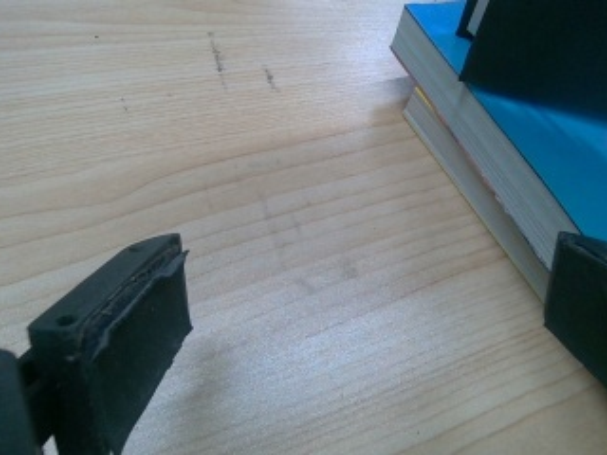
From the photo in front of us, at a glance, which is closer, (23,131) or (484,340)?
(484,340)

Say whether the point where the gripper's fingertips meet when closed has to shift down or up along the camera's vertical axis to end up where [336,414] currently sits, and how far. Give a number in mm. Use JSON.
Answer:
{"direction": "down", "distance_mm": 48}

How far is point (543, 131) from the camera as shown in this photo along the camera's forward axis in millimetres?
137

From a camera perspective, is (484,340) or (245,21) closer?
(484,340)

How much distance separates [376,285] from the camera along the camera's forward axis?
142mm

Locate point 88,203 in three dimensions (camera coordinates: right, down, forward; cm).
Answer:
(-7.6, -0.8, 14.9)

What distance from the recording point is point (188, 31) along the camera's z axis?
20.4cm

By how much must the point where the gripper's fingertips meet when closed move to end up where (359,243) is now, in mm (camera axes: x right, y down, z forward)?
(6, -2, 37)

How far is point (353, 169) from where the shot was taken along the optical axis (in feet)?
0.549

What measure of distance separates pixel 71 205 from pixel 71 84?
0.063 m

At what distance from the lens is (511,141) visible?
0.133 metres

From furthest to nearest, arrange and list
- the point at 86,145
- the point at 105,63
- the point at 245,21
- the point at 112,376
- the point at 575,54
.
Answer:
the point at 245,21 → the point at 105,63 → the point at 86,145 → the point at 575,54 → the point at 112,376

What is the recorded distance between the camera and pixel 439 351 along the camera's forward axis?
132 millimetres

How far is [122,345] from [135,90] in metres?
0.143

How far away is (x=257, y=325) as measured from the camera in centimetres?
13.2

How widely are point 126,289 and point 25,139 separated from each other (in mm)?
125

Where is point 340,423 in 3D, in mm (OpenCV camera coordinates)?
(11, 57, 119)

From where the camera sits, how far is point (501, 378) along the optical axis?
0.425 ft

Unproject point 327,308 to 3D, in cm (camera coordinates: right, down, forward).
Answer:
(0.8, 2.7, 13.7)

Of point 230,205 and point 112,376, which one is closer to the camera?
point 112,376

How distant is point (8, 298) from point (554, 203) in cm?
17.1

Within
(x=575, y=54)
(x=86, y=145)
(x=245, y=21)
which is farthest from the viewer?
(x=245, y=21)

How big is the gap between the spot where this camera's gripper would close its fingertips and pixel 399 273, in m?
0.039

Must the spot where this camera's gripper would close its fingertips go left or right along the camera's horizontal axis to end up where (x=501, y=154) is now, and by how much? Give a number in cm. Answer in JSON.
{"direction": "right", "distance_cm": 5.3}

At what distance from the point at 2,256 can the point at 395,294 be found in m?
0.130

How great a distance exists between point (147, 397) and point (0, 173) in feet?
0.397

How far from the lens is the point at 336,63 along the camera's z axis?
201 mm
